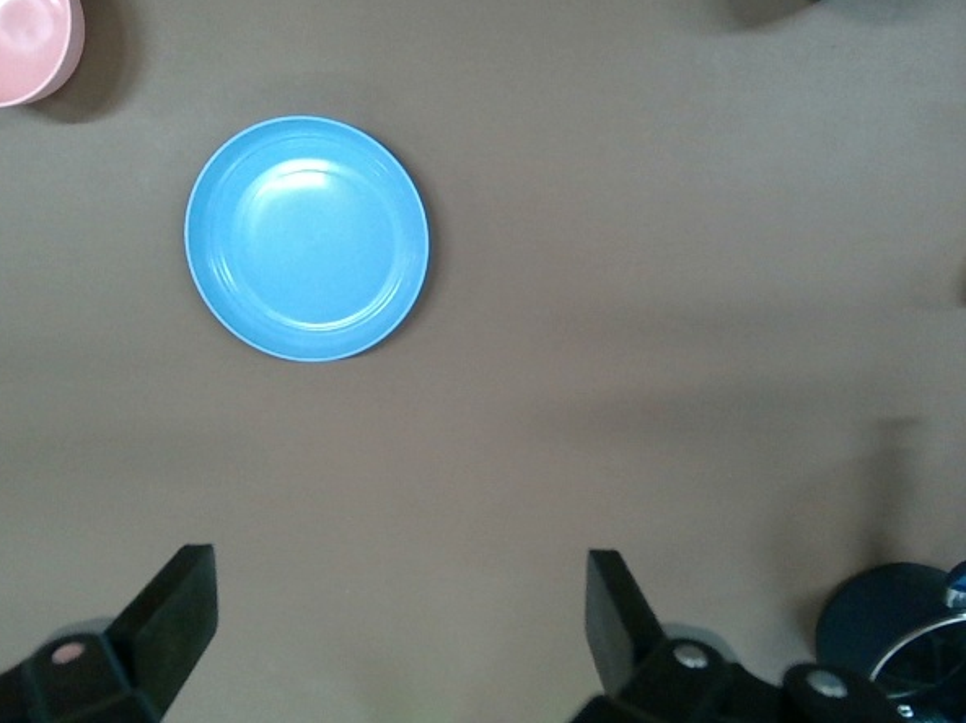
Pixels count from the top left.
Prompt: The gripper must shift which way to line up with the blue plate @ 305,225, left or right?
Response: left

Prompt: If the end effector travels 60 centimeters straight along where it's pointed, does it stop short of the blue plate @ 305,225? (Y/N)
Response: N

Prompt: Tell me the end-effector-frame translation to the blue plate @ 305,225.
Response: left: 10.5 centimeters; up: 10.8 centimeters; forward: 37.9 centimeters

